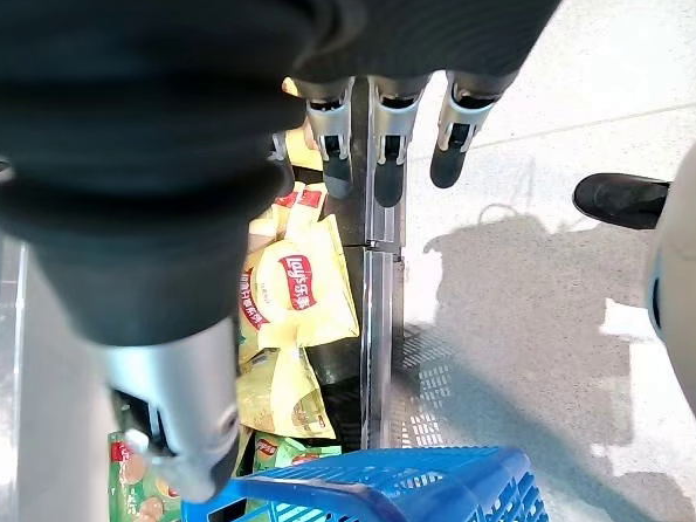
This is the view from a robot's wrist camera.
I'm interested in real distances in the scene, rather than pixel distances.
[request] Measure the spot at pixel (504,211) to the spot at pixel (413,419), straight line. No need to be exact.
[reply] 384 millimeters.
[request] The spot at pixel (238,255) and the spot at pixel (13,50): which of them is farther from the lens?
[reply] The spot at pixel (238,255).
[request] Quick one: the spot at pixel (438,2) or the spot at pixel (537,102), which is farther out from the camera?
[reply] The spot at pixel (537,102).
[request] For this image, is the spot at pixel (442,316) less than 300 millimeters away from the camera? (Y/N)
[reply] N.
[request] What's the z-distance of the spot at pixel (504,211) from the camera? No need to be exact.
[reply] 617 millimeters.
